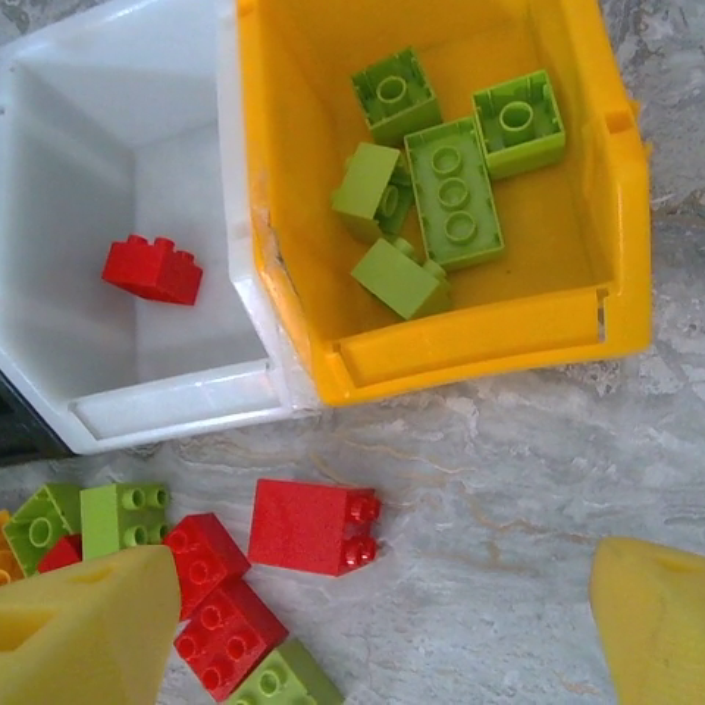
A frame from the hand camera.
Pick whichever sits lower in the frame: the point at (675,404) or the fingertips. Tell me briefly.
In the frame, the fingertips appear lower than the point at (675,404).
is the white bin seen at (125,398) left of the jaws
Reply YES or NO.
YES
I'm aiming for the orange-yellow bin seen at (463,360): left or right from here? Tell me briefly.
Looks like right.
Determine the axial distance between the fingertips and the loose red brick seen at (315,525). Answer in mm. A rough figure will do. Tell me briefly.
96 mm in the pointing direction.
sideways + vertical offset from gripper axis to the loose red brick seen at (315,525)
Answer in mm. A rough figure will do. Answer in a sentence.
Shift 24 mm left and 77 mm down.
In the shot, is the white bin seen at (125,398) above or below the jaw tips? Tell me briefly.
The white bin seen at (125,398) appears above the jaw tips in the shot.
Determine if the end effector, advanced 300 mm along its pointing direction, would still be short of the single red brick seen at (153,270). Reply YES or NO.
NO
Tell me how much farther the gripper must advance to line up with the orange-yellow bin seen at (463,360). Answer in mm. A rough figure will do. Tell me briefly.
Around 114 mm to go.
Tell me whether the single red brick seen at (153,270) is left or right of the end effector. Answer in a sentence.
The answer is left.
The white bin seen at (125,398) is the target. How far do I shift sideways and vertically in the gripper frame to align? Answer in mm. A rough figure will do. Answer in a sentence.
Move 104 mm left and 45 mm down.
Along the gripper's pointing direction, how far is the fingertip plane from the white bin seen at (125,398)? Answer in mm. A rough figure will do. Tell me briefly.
Roughly 136 mm.
